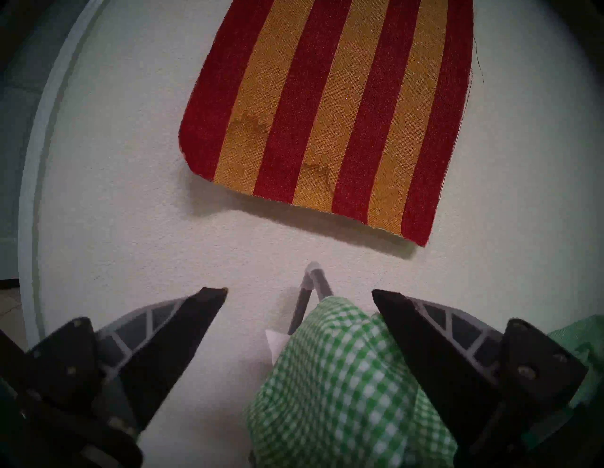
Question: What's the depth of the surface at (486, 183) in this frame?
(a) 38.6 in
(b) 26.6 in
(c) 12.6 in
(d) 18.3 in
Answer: (c) 12.6 in

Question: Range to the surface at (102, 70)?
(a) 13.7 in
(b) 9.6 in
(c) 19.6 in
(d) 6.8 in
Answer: (b) 9.6 in

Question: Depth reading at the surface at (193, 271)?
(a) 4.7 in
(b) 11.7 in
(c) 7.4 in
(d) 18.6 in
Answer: (b) 11.7 in

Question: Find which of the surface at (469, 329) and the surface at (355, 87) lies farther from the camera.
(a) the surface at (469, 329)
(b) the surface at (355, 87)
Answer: (b) the surface at (355, 87)

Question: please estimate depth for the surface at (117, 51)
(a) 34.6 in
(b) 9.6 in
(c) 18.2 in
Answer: (b) 9.6 in

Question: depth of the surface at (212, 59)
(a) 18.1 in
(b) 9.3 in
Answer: (b) 9.3 in

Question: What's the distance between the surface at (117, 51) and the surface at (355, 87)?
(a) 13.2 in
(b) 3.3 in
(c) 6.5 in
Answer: (a) 13.2 in

